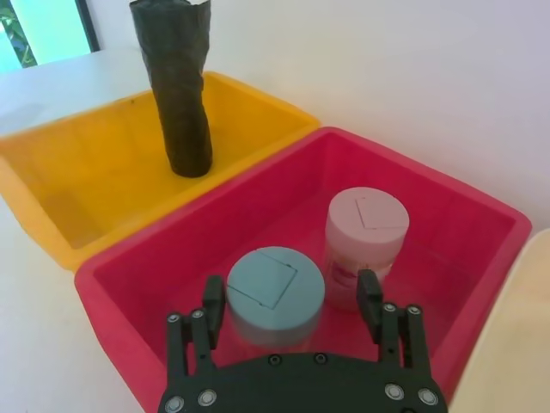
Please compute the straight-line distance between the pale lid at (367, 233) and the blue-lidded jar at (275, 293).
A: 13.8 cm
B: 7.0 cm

B

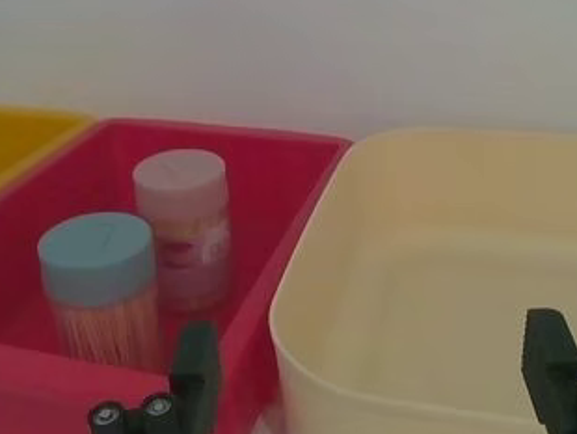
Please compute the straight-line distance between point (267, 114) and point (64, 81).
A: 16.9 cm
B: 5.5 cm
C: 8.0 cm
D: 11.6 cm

A

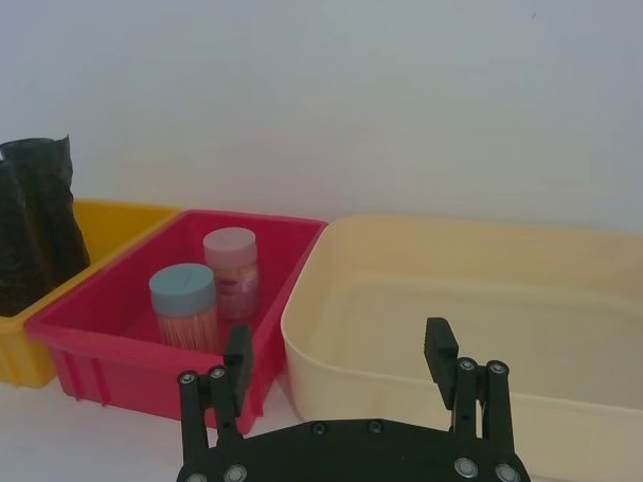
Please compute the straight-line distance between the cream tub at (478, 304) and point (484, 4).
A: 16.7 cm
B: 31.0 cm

B

